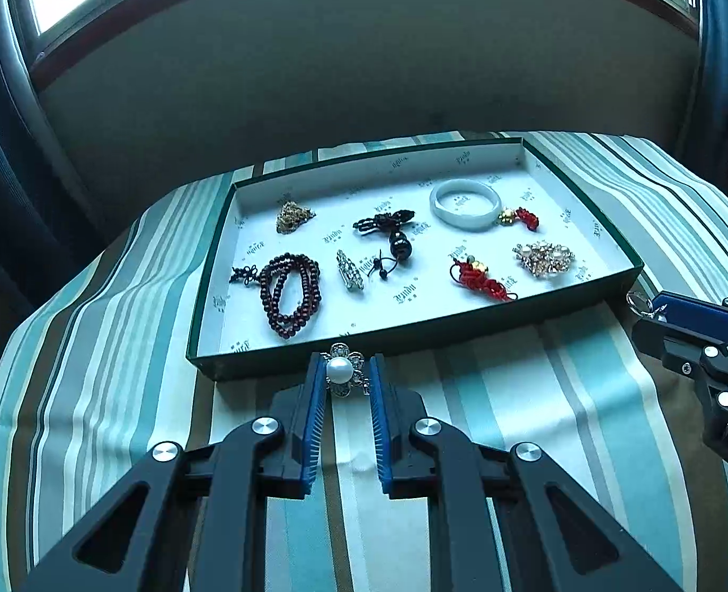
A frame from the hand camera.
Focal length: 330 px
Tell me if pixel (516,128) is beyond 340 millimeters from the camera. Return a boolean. true
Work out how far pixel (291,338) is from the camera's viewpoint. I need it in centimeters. 22.5
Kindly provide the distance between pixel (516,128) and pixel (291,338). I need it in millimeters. 782
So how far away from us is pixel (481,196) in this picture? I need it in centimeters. 30.5
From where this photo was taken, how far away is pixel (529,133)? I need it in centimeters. 44.0
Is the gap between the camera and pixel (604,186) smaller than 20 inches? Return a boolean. true
